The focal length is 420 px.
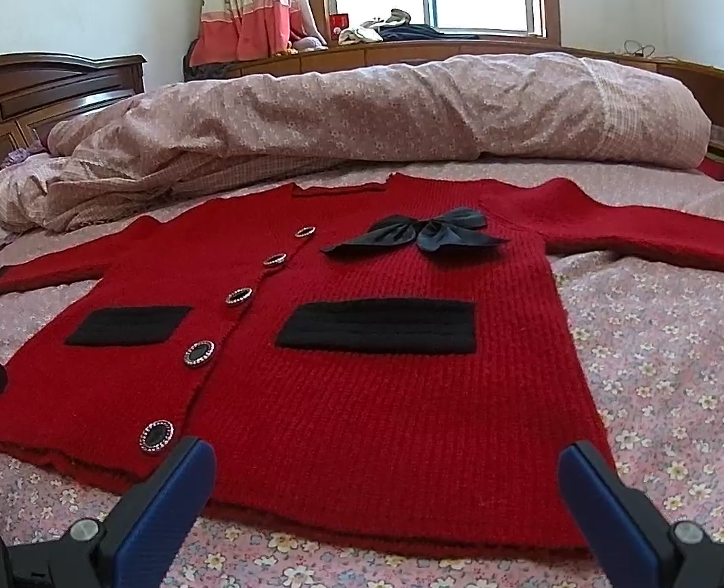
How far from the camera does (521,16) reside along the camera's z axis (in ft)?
7.103

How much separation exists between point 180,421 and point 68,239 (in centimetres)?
63.6

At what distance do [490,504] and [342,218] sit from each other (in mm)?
360

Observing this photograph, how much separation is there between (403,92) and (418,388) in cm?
52.2

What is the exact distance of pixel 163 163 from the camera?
616mm

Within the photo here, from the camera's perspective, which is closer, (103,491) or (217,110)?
(103,491)

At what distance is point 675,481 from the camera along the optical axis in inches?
5.27

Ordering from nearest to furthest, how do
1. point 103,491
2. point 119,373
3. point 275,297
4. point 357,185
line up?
point 103,491
point 119,373
point 275,297
point 357,185

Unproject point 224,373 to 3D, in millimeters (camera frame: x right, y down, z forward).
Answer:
(-80, 45, 230)

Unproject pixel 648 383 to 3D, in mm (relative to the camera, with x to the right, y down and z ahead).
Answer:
(159, 48, 187)

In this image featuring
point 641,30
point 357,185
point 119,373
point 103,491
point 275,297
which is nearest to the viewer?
point 103,491

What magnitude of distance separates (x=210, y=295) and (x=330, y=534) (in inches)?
8.88

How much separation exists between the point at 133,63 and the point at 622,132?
2.264 m

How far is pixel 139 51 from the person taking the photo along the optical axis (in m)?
1.821

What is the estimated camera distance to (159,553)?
0.070 m

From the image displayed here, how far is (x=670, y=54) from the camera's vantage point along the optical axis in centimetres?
171.1

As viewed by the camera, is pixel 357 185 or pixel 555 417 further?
pixel 357 185

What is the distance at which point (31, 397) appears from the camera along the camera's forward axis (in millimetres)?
229

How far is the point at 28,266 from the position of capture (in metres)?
0.518

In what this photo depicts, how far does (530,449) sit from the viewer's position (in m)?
0.160

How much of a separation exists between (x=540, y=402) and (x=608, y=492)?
4.34 inches

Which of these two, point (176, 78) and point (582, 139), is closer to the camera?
point (582, 139)

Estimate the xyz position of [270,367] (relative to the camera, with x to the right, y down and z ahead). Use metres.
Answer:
(-0.052, 0.041, 0.231)
